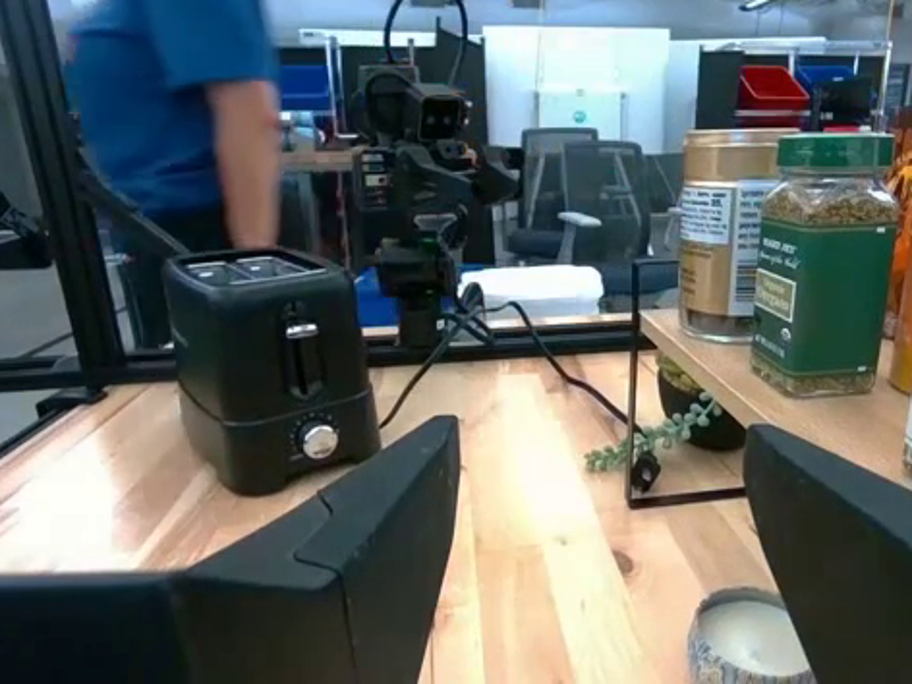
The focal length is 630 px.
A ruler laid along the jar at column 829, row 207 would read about 11cm.
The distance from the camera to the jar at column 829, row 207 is 24cm.
